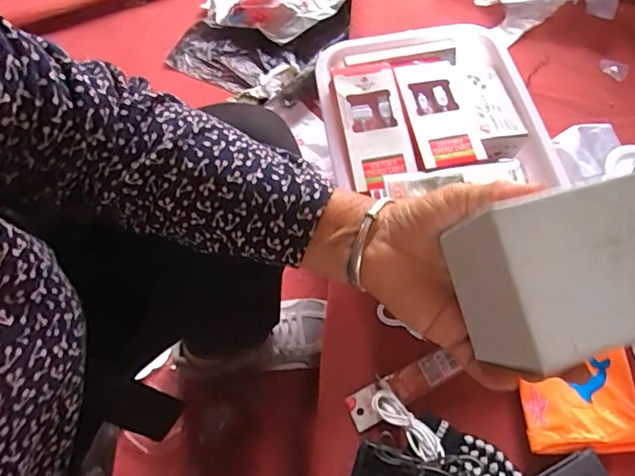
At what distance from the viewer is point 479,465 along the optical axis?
0.503 metres

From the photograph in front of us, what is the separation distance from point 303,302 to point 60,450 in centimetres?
45.2

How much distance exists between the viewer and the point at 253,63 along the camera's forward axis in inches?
38.72

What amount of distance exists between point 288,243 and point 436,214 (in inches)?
3.74

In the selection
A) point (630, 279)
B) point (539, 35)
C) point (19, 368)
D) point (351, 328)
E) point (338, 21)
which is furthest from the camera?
point (338, 21)

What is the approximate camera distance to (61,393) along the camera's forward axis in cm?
29.5

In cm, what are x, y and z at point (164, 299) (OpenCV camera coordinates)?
(-16.8, 6.5, 59.9)

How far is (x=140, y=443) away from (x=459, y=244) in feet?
1.911

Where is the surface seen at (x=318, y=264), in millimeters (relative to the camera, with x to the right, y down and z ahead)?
(2, 16, 315)

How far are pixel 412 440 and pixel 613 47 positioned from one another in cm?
73.6

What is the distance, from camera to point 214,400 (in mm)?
716

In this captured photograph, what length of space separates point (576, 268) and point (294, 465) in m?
0.571

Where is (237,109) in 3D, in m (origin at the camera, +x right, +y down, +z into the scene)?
(-0.065, -0.110, 0.416)

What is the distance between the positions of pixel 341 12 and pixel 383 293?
83.6cm

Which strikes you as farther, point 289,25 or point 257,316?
point 289,25

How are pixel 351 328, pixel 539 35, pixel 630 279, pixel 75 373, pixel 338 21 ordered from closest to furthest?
pixel 630 279 → pixel 75 373 → pixel 351 328 → pixel 539 35 → pixel 338 21

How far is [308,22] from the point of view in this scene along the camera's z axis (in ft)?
3.159

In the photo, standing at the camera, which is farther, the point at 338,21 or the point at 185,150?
the point at 338,21

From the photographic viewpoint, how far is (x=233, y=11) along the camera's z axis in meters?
0.995

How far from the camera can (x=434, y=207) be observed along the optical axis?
27.6cm

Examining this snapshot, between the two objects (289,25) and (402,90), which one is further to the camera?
(289,25)

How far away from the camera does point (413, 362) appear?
0.555 meters

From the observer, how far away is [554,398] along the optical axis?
0.508 m
